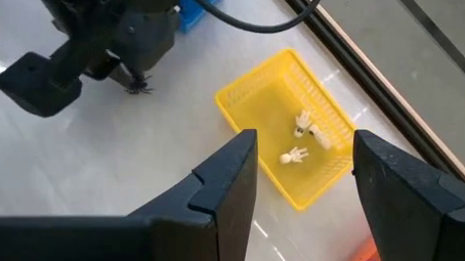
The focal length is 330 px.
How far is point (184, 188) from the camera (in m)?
0.067
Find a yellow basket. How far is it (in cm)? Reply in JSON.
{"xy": [283, 104], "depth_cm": 42.5}
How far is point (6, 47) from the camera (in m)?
0.370
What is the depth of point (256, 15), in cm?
46.5
